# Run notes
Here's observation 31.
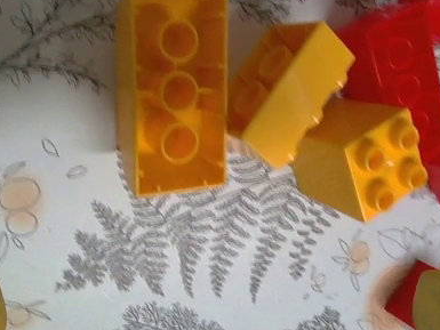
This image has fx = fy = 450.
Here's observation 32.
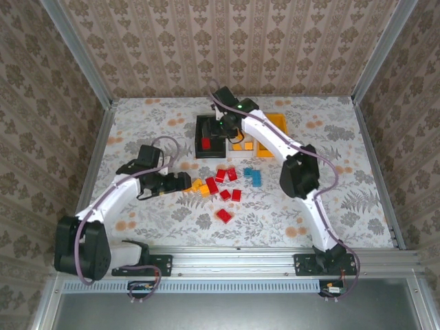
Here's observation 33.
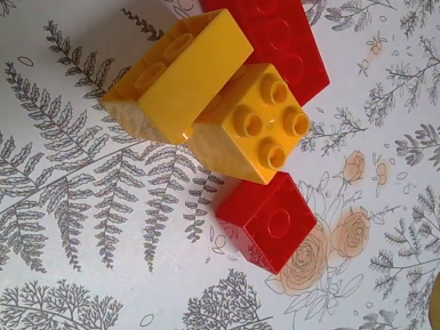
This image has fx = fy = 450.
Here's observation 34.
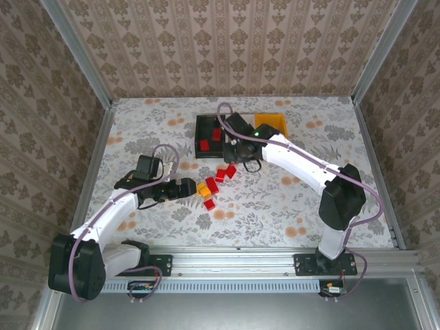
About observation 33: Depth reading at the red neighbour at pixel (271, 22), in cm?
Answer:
17.6
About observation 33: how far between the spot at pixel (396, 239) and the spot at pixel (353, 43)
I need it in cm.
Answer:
12.9
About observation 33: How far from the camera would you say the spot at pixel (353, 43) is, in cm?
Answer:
24.1
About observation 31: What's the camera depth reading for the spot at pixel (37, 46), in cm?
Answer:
13.5
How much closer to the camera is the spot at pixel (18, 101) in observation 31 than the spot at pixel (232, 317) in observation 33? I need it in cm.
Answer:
7.8
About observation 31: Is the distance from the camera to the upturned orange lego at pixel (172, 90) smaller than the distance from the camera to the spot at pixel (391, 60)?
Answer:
Yes.
